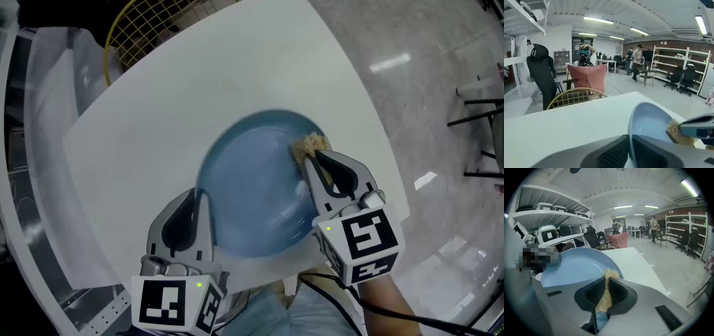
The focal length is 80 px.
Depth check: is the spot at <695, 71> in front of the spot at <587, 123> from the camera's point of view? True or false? False.
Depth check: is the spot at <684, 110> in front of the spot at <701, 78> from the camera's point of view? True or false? True.
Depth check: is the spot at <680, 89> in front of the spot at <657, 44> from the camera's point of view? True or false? True.
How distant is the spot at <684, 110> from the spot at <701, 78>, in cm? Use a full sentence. The straight-line distance between the spot at <701, 78> and the spot at <684, 110> is 233 centimeters.
